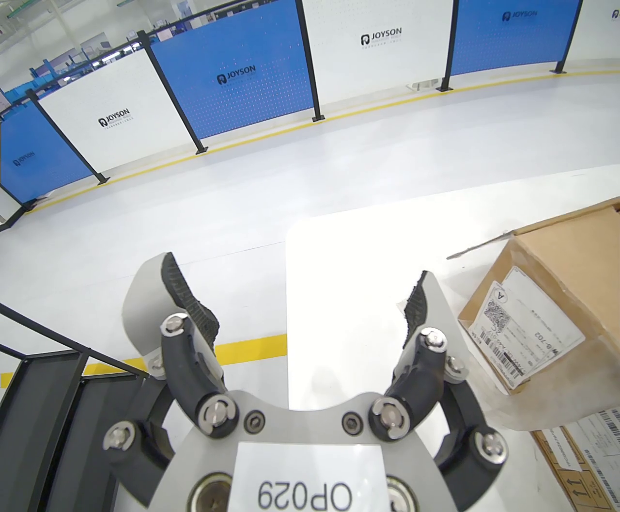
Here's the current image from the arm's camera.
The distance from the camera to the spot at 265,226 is 61.6 in.
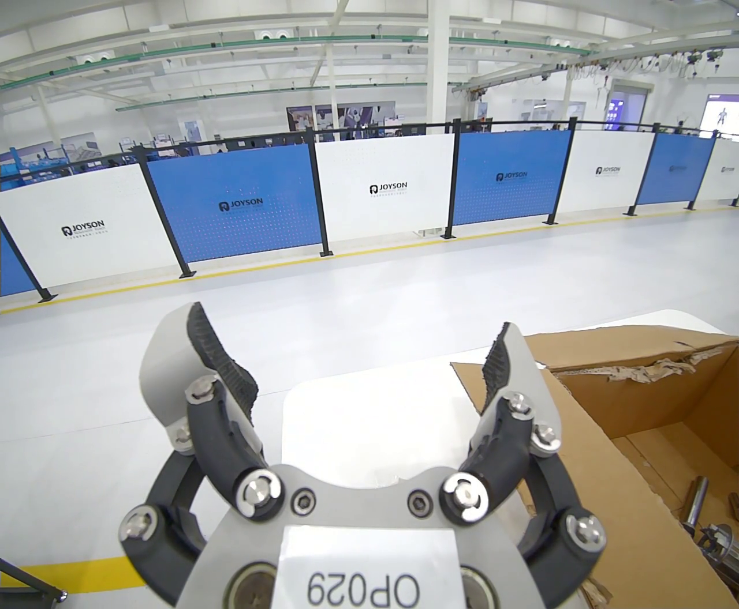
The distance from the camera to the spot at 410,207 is 111.4 in.
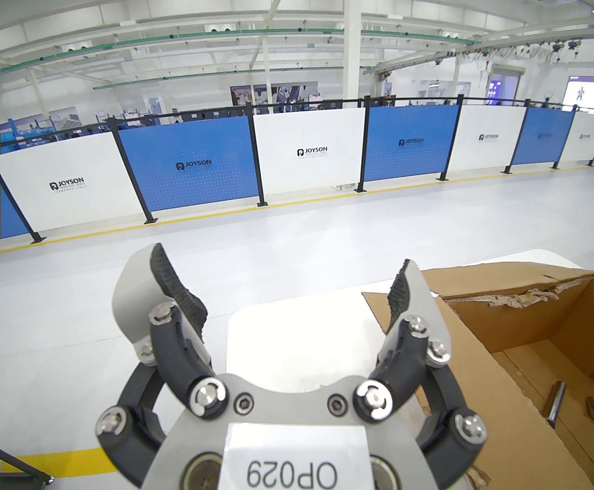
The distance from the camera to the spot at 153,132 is 90.2 in.
